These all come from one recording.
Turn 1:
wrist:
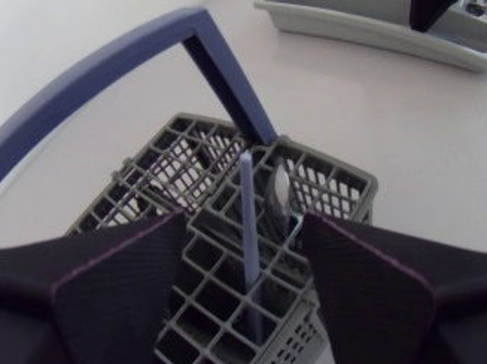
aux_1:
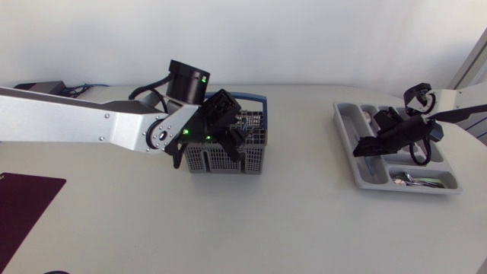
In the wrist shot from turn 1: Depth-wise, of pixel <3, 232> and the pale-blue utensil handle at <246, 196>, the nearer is the pale-blue utensil handle at <246, 196>.
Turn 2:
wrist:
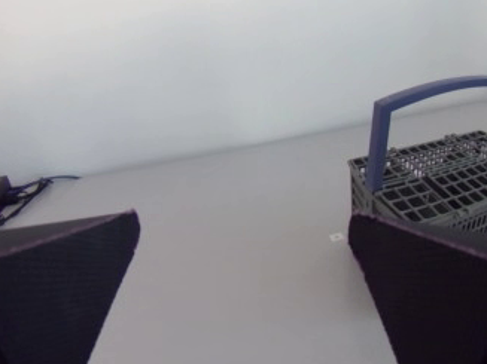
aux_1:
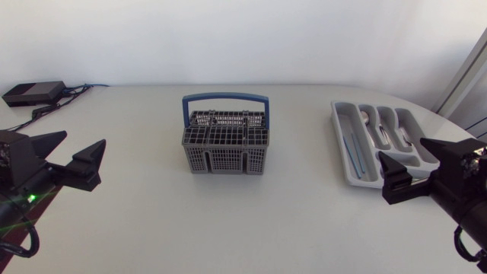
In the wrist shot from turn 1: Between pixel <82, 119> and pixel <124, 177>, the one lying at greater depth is pixel <82, 119>.
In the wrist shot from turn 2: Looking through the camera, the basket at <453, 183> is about 12 inches away.
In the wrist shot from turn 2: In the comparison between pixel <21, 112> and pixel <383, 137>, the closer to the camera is pixel <383, 137>.
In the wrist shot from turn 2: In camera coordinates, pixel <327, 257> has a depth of 16 inches.
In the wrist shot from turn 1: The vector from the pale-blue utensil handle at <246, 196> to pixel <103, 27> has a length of 23 inches.
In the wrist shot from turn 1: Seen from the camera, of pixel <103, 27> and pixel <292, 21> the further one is pixel <103, 27>.
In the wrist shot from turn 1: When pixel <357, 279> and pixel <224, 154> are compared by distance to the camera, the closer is pixel <357, 279>.
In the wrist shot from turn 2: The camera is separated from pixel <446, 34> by 29 inches.
